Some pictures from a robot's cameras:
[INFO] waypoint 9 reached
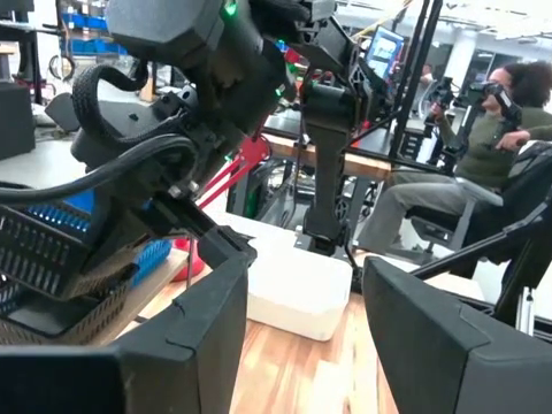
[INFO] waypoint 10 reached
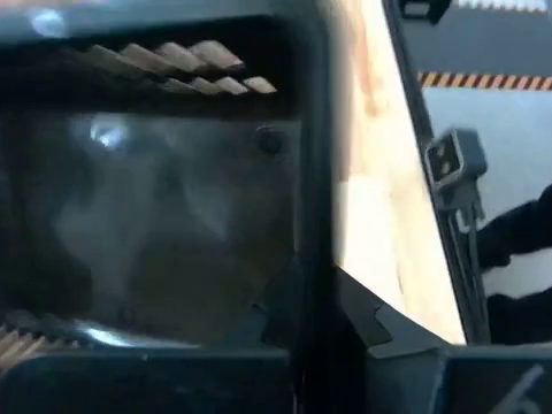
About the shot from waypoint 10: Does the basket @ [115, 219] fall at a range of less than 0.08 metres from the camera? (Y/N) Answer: N
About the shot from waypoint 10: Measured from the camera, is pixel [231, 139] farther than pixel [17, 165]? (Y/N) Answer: N
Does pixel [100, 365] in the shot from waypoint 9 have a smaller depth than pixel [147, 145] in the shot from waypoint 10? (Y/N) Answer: Y
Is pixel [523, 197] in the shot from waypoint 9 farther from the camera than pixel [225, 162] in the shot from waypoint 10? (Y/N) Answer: Y
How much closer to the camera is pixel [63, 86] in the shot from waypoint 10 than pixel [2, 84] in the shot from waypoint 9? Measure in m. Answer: 2.823 metres
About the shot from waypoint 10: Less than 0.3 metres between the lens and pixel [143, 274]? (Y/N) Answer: Y
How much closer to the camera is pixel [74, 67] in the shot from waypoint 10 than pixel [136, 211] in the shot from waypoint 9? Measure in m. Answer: 0.166 metres
